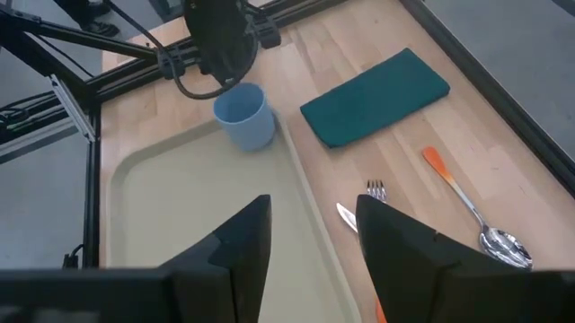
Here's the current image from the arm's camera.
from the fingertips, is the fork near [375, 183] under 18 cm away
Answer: no
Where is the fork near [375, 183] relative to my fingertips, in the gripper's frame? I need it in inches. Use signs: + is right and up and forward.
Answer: 5, -5, 12
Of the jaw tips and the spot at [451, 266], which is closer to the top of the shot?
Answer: the jaw tips
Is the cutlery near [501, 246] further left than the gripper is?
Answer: no
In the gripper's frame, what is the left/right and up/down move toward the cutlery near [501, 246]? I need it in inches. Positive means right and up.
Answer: 10, -7
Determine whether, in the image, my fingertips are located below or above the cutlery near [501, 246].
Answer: above
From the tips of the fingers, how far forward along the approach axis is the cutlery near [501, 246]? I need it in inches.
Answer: 8
